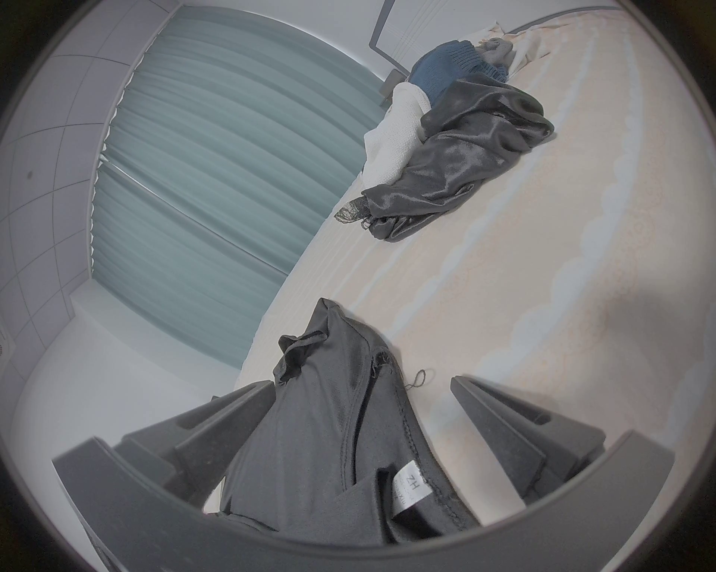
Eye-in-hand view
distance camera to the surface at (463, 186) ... 147 millimetres
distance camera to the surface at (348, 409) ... 136 millimetres
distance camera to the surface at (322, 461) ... 126 millimetres
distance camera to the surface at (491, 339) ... 85 millimetres
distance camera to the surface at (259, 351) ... 742 millimetres
